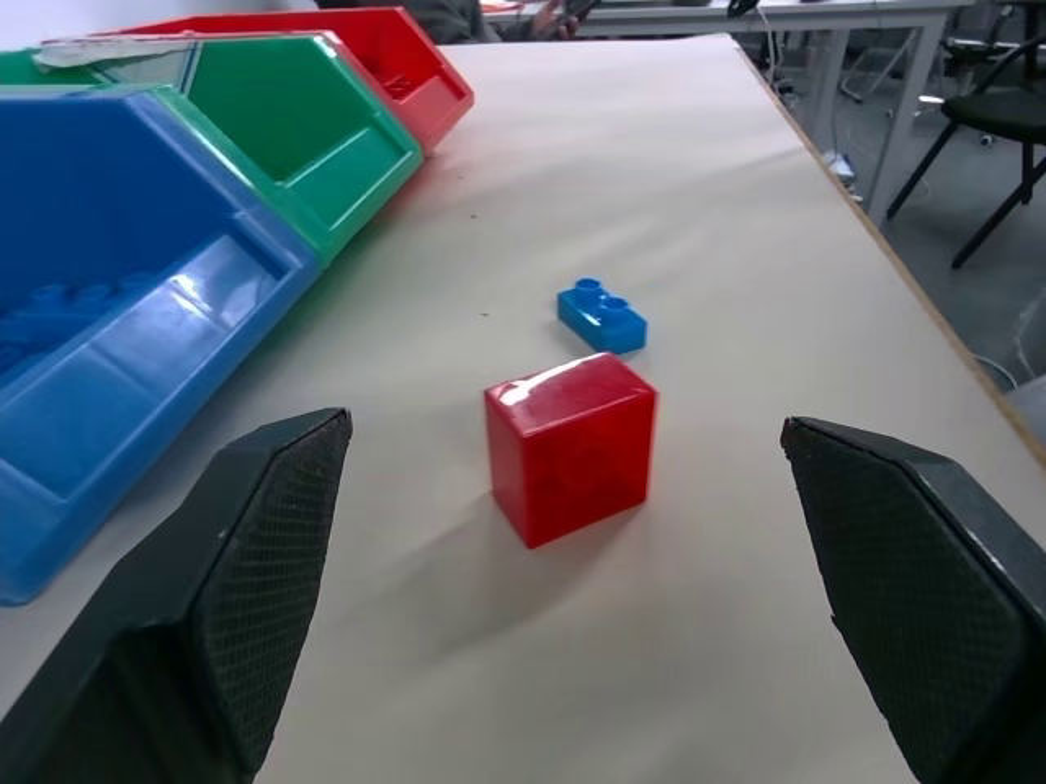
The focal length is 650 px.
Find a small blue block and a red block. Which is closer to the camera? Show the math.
Small blue block: at (605, 322), depth ≈ 21.0 cm
Red block: at (567, 425), depth ≈ 13.2 cm
Depths: 13.2 < 21.0
Closer to the camera: red block
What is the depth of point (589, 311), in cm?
21.9
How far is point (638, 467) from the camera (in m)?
0.148
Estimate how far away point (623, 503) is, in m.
0.153
